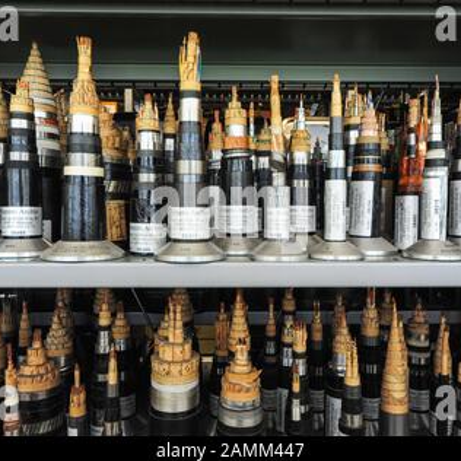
Measured from the camera, the closer of the surface at (247, 60) and the surface at (366, 180) is the surface at (366, 180).
The estimated distance from the metal base stand at (82, 251) to the surface at (412, 199) is 60.1 cm.
The metal base stand at (82, 251) lies at roughly 100.6 cm from the camera.
The z-distance from the camera to the surface at (412, 199) is 112.7 cm.
Looking through the camera, the surface at (155, 228) is about 107.9 cm away.
